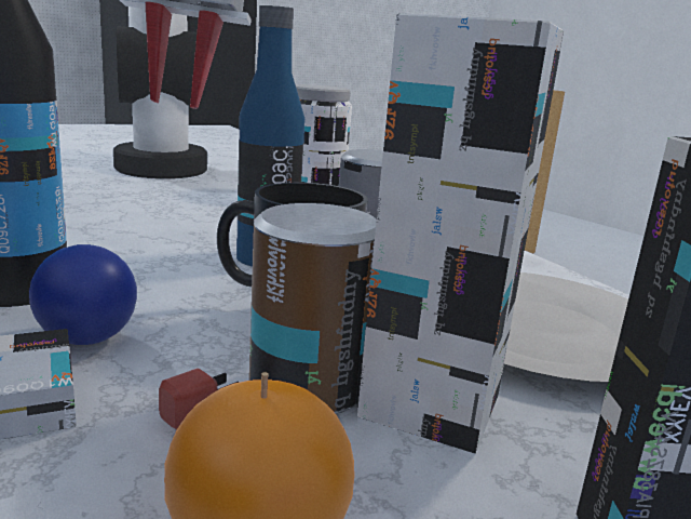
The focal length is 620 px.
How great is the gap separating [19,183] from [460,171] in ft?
1.056

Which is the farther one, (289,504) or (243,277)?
(243,277)

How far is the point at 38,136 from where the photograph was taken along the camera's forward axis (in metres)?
0.442

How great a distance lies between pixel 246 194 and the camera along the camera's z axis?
0.567m

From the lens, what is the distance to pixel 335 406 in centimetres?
35.3

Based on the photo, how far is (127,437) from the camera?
327 mm

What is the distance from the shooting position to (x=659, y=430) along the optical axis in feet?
0.781

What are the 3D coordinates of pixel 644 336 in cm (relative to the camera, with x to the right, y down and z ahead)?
(11.8, 3.1, 24.7)

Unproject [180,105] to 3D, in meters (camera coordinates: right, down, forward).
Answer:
(-0.246, -0.230, 0.923)

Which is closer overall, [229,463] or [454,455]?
[229,463]

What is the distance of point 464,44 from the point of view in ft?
0.927

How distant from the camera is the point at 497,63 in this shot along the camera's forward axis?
0.279 meters

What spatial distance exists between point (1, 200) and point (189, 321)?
0.518 ft

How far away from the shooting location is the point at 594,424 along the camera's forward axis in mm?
376

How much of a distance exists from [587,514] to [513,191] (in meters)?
0.152

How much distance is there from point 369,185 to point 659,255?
33.1 cm
